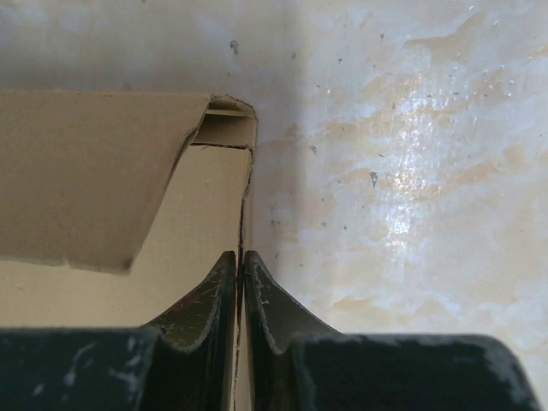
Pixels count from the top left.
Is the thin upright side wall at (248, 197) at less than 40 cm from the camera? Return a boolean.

True

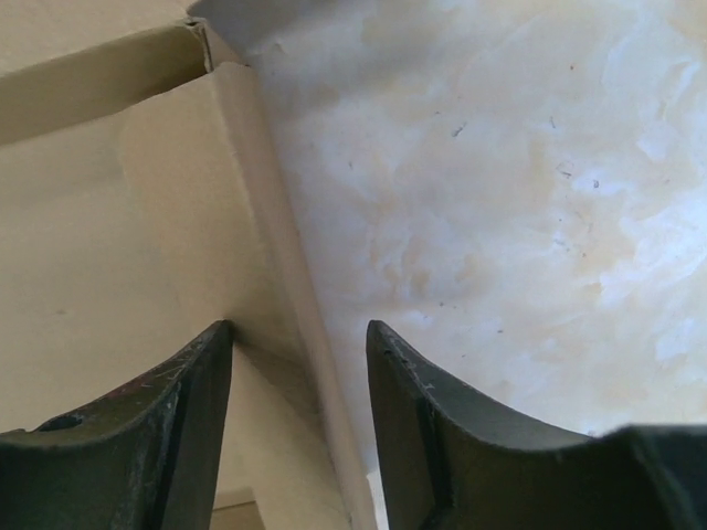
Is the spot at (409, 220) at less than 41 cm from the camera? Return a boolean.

True

